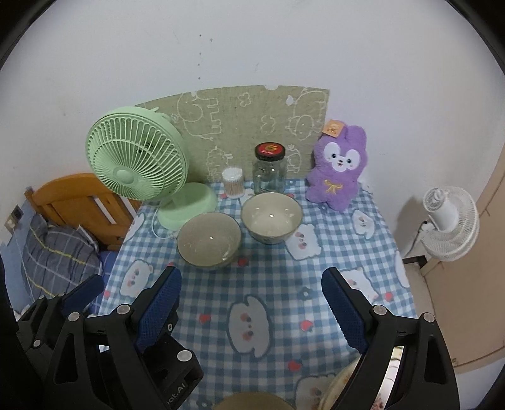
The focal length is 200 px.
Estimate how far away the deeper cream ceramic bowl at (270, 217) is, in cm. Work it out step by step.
True size ≈ 12.3 cm
Edges: (248, 231), (296, 200)
Apparent size = sqrt((296 - 248)^2 + (231 - 200)^2) = 57 px
Depth = focal length * true size / apparent size = 200 * 12.3 / 57 = 43.2 cm
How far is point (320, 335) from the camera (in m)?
0.288
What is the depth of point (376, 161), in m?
0.507
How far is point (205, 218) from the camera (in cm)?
40.6
